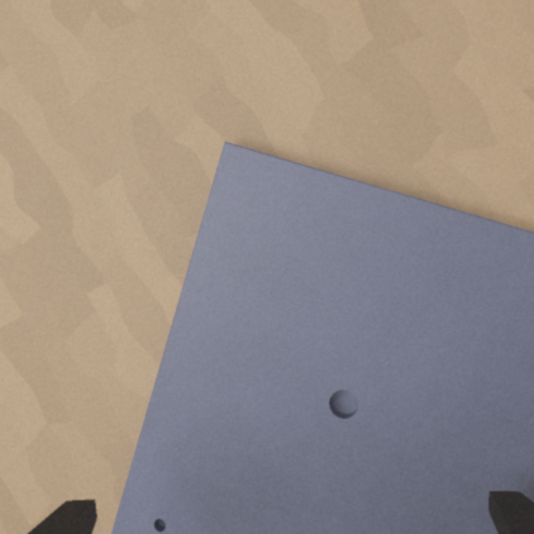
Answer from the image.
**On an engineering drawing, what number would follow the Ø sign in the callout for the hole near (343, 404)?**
0.9 cm

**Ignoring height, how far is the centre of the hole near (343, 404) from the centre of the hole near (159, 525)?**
7.6 cm

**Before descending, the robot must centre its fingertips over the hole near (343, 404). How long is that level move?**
2.1 cm

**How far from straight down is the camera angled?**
14 deg

